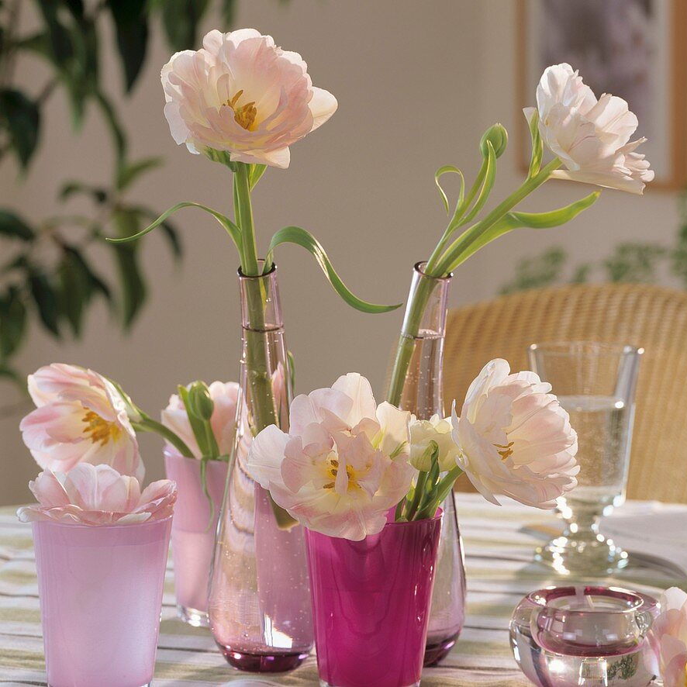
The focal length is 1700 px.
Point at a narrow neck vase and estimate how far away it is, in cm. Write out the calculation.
Location: (253, 519)
Edges: (259, 277), (259, 670)
Span in pixels = 670 - 277 = 393 px
Real span ≈ 22.0 cm
Distance = focal length × real span / span in pixels = 1700 × 22.0 / 393 = 95.2 cm
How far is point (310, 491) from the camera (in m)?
0.85
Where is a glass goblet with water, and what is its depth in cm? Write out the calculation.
Location: (598, 446)
Edges: (588, 574), (592, 341)
Span in pixels = √((592 - 588)² + (574 - 341)²) = 233 px
Real span ≈ 16.1 cm
Distance = focal length × real span / span in pixels = 1700 × 16.1 / 233 = 117.5 cm
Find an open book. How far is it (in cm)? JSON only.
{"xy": [684, 540], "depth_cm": 122.0}
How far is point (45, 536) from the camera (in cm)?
90.5
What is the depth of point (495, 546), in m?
1.25
